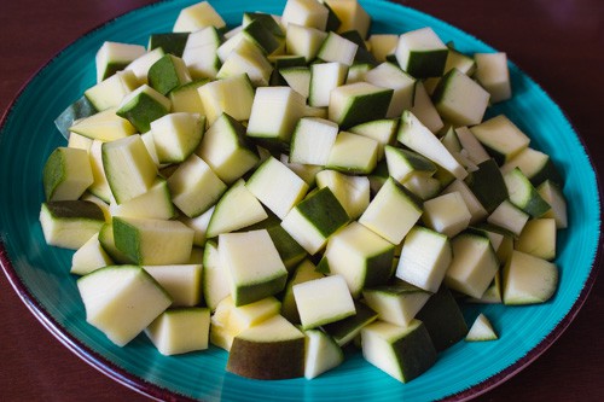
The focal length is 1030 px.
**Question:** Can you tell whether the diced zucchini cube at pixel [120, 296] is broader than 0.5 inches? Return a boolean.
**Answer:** true

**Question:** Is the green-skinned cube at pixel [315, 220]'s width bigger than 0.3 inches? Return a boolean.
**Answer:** true

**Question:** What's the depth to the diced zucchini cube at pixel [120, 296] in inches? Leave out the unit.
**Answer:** 14.8

